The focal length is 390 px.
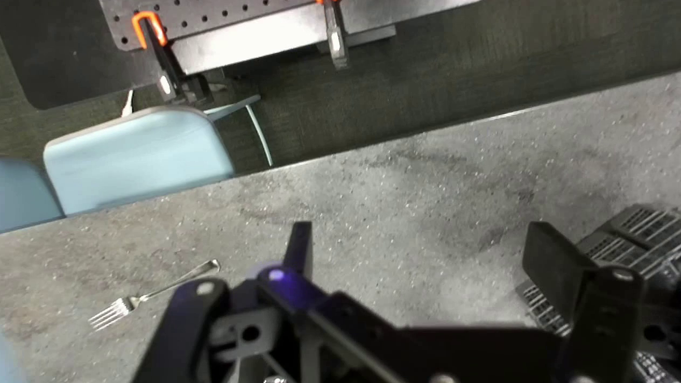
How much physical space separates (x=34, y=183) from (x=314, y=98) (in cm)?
80.2

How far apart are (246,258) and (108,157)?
0.477m

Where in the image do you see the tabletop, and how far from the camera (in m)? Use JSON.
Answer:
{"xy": [373, 201], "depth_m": 0.536}

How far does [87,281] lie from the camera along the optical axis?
1.822ft

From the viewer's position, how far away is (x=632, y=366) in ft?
0.239

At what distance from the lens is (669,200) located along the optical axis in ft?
1.754

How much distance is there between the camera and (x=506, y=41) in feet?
4.213

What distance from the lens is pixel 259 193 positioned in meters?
0.528

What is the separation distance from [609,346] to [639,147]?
0.553m

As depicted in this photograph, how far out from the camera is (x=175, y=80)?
46.5 centimetres

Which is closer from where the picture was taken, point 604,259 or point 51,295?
point 604,259

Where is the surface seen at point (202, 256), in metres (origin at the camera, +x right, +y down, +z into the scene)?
(-0.192, 0.091, 0.550)

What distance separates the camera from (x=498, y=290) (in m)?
0.579

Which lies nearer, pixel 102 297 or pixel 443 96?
pixel 102 297

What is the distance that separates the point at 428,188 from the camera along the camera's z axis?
527 mm

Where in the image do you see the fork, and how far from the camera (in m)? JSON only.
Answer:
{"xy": [149, 295], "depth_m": 0.563}

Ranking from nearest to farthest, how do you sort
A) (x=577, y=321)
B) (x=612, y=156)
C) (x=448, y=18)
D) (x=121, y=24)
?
(x=577, y=321) → (x=121, y=24) → (x=612, y=156) → (x=448, y=18)

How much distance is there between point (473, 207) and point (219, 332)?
19.32 inches

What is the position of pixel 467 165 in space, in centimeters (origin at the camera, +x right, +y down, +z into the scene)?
(16.5, -3.4, 51.3)
